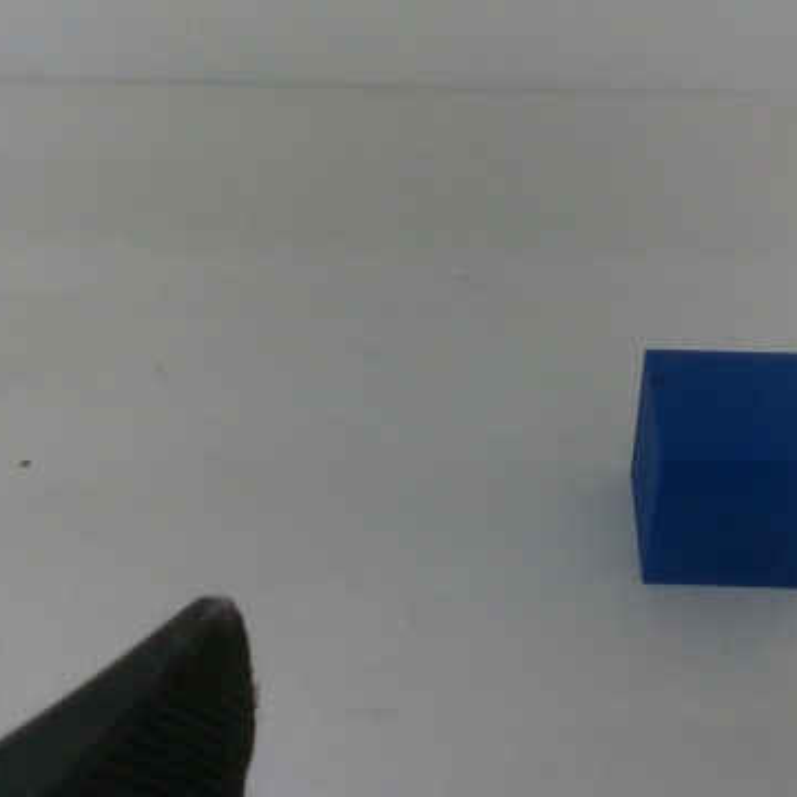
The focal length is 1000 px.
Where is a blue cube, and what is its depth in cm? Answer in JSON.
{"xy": [738, 450], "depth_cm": 27.3}
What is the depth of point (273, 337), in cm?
40.0
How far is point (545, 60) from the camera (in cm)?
59.6
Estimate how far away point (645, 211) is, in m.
0.49
